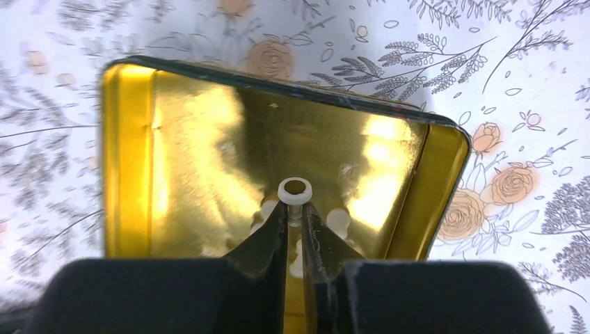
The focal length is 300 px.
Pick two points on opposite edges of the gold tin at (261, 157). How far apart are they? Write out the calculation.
Actual size ≈ 17.0 cm
Endpoints: (103, 156), (465, 160)
Size in the image = sqrt((465 - 103)^2 + (160 - 156)^2) = 362 px
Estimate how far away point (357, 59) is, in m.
0.17
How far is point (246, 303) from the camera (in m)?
0.04
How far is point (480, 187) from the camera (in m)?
0.20
